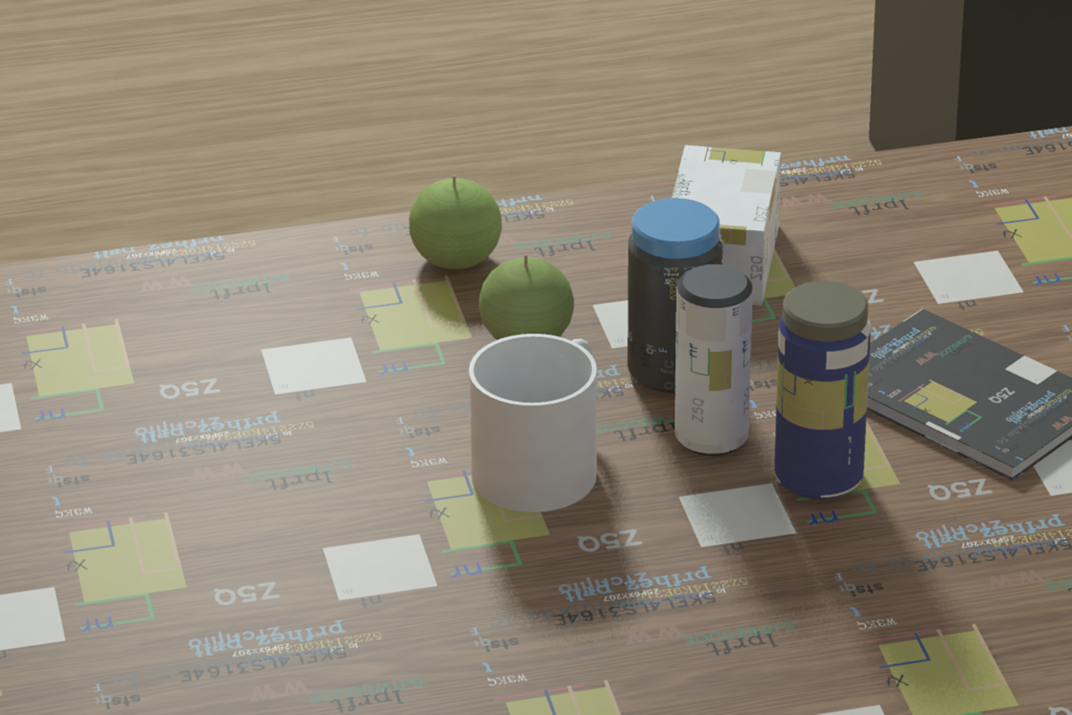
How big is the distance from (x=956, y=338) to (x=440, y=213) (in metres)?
0.402

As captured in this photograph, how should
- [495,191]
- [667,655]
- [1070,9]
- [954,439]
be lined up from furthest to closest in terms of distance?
[495,191] → [1070,9] → [954,439] → [667,655]

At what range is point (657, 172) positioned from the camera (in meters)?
4.472

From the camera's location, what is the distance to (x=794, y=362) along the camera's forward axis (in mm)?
2616

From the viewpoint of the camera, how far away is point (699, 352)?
2671 millimetres

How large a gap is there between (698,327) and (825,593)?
21.2 centimetres

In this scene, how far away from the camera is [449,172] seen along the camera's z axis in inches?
176.18

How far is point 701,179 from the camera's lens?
2.910m

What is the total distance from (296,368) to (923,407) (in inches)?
18.27

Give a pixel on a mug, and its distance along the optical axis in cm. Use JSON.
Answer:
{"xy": [533, 422], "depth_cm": 262.5}

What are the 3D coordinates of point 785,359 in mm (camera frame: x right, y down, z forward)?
(172, 1, 2623)

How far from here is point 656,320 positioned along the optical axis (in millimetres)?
2750

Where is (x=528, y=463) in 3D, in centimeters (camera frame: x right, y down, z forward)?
(-0.6, 7.4, 264.5)

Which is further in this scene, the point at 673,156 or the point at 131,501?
the point at 673,156

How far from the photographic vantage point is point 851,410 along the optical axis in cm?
263.5

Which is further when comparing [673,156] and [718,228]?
[673,156]

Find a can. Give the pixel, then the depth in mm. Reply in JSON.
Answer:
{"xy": [713, 359], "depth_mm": 2671}

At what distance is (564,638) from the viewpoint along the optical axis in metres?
2.549

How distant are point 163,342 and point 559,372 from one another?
1.088 feet
